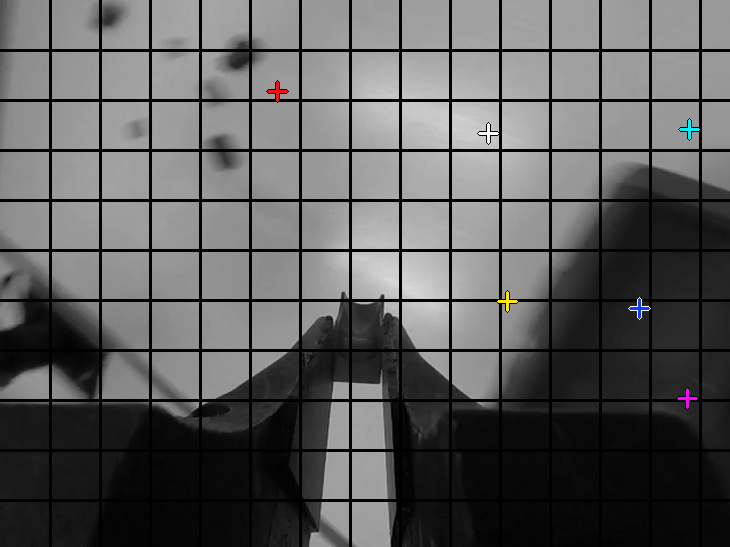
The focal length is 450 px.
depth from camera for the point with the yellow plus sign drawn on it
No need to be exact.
33 centimetres
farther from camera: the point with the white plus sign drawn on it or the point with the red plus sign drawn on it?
the point with the red plus sign drawn on it
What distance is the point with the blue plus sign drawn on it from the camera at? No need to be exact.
28 centimetres
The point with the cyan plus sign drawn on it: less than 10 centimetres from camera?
no
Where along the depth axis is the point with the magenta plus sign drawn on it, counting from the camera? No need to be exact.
27 centimetres
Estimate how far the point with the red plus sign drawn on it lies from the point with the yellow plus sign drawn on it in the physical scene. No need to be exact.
28 centimetres
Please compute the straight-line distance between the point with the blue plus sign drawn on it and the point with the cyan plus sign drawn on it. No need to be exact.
11 centimetres
